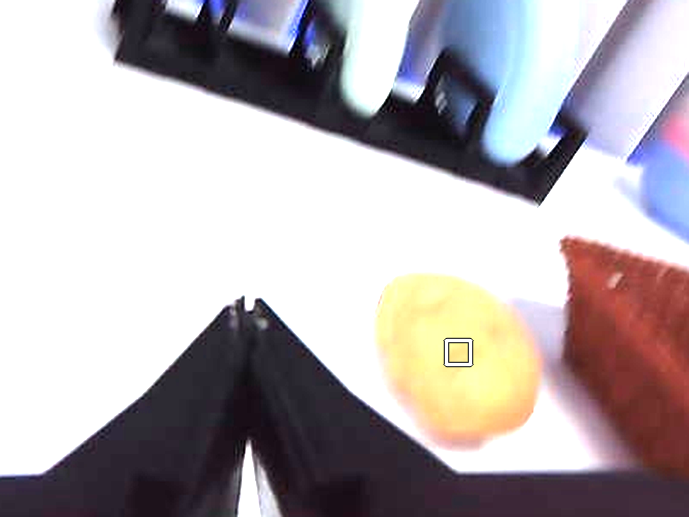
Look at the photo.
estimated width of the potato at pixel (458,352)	9 centimetres
